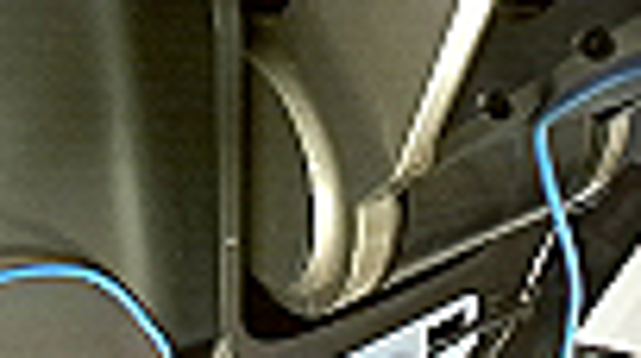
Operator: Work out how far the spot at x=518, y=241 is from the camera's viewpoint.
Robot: 0.442 metres
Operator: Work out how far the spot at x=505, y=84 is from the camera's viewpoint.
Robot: 0.154 metres
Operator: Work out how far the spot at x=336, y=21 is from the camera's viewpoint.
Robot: 0.176 metres
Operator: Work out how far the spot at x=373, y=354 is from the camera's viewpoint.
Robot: 0.373 metres
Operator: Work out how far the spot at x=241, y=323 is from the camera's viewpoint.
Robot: 0.263 metres
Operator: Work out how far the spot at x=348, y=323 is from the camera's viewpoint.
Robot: 0.315 metres
